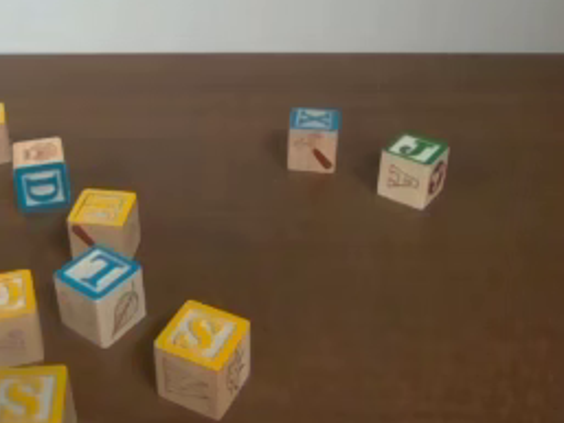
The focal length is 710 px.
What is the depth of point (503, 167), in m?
0.475
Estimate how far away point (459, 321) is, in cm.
35.1
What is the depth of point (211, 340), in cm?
29.1
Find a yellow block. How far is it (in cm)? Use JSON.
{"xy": [205, 334], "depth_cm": 29.4}
